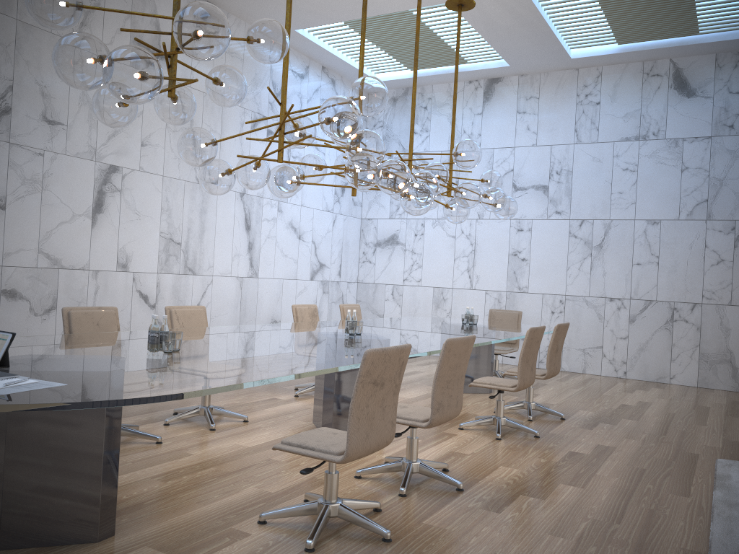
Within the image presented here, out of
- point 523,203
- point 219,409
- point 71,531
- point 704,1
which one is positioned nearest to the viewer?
point 71,531

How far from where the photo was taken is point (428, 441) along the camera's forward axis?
5.38 metres

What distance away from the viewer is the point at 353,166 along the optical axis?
4.77 m

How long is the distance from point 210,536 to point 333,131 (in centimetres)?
249

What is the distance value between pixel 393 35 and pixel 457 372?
7.15 m

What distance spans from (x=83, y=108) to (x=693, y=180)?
8.48 meters

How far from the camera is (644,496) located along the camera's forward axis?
13.9 feet

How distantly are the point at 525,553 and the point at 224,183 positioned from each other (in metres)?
3.29

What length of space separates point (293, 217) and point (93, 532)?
7.89 m

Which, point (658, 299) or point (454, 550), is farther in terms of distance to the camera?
point (658, 299)

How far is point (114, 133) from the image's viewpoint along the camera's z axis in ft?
24.7

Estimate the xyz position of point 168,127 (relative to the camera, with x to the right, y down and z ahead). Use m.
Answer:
(-2.59, -1.93, 8.24)

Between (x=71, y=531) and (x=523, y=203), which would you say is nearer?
(x=71, y=531)

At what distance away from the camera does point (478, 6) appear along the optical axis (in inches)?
332

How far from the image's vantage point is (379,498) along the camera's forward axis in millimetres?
3897

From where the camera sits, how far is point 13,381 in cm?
251

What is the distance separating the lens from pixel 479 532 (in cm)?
345

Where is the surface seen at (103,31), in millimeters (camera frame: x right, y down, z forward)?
(-3052, -2820, 7344)

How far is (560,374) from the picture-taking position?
33.1 feet

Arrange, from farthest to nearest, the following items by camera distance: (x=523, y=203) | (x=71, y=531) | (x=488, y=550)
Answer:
1. (x=523, y=203)
2. (x=488, y=550)
3. (x=71, y=531)

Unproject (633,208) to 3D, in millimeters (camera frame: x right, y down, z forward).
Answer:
(4150, -1084, 10069)

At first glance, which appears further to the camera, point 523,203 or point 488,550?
point 523,203

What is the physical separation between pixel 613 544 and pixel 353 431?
60.9 inches
